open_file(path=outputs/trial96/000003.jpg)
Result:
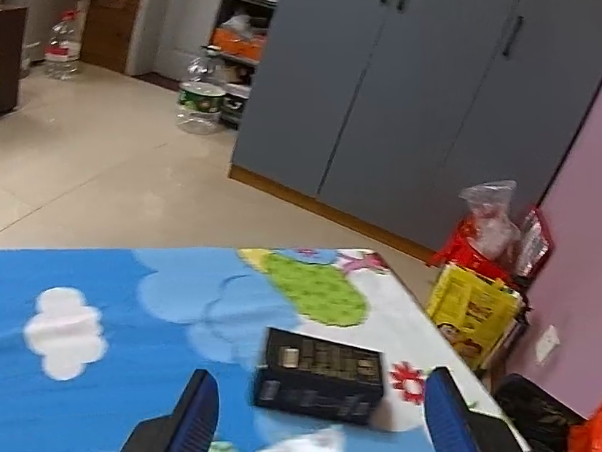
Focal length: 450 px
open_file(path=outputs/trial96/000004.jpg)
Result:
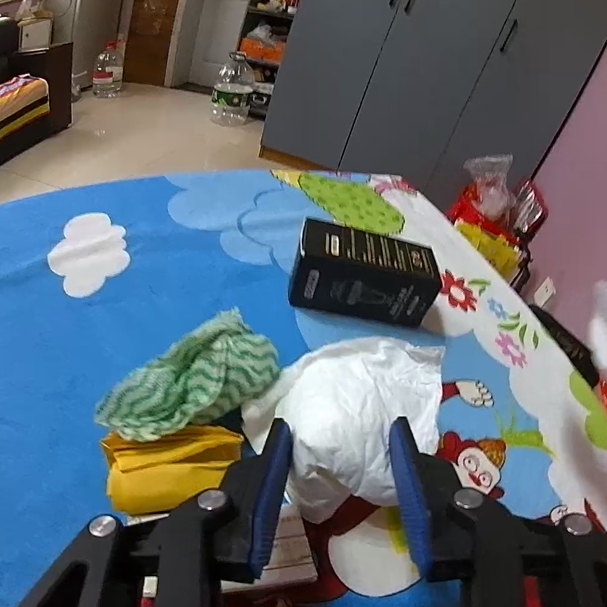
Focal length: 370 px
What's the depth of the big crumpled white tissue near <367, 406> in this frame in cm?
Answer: 12.1 cm
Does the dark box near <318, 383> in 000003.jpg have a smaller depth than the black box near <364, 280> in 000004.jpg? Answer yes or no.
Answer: No
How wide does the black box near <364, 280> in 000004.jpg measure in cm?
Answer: 5.3 cm
